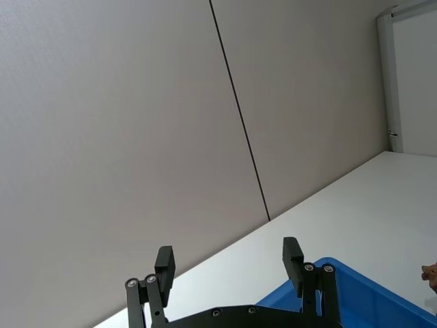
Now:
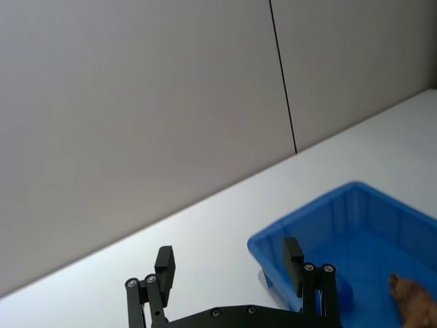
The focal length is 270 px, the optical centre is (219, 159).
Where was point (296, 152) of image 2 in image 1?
[269, 219]
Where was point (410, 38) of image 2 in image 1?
[358, 109]
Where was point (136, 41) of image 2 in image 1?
[102, 125]
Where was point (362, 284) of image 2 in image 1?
out of view
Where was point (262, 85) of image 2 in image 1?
[229, 159]
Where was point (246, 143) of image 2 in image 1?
[217, 215]
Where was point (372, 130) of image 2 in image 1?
[338, 194]
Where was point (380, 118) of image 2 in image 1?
[344, 181]
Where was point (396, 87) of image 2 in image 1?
[354, 152]
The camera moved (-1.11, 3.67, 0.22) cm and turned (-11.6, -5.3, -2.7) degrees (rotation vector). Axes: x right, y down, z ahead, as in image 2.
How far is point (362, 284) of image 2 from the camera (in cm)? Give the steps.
Match in image 1: out of view, so can't triangulate
Depth ≈ 30.7 cm
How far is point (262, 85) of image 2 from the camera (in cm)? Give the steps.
Match in image 1: (229, 159)
Lens distortion: small
Without the rotation = (229, 159) rotated by (11.6, 5.3, 2.7) degrees = (256, 104)
Parallax in y = 104 - 85 = 19 px
Pixels from centre = 104 - 159 = -55 px
Depth = (focal length * move down - pixels from centre * move ahead) / parallax = (270 * 3.67 - (-55) * 0.22) / 19 = (990.9 - (-12.1)) / 19 = 1003 / 19 = 52.8 cm
